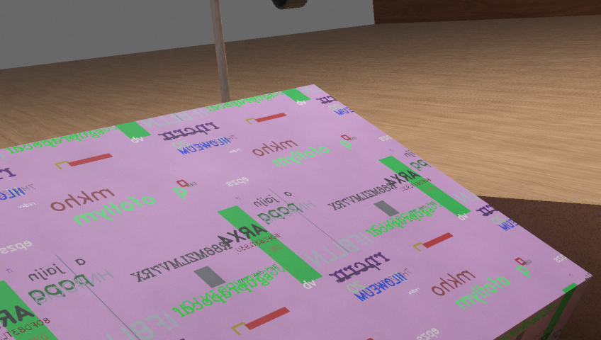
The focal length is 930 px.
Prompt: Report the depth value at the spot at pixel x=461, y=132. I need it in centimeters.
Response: 118.2 cm from the camera.

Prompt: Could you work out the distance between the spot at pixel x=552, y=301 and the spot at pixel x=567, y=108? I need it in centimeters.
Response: Close to 93.3 cm.

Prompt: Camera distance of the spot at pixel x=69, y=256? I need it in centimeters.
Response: The depth is 33.6 cm.

